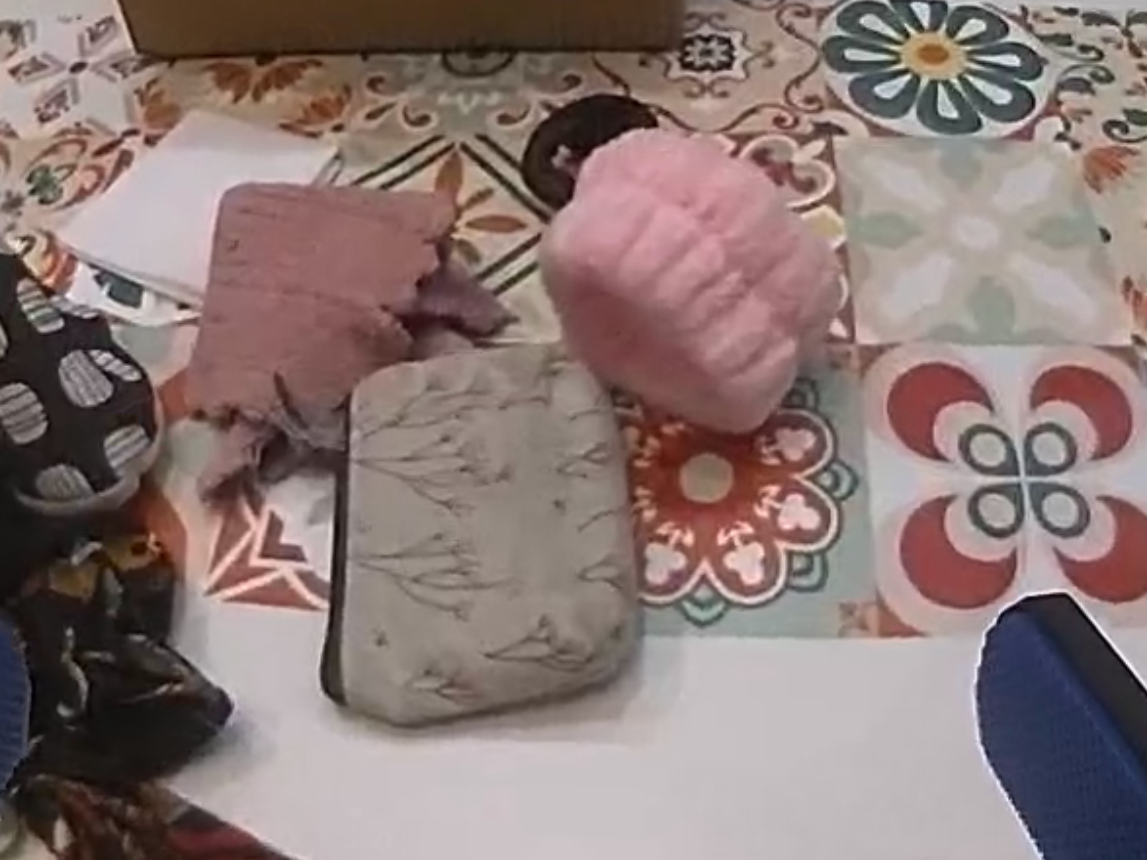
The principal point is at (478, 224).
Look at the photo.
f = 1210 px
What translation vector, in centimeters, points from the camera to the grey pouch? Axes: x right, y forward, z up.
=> (-0.4, 29.8, -6.8)
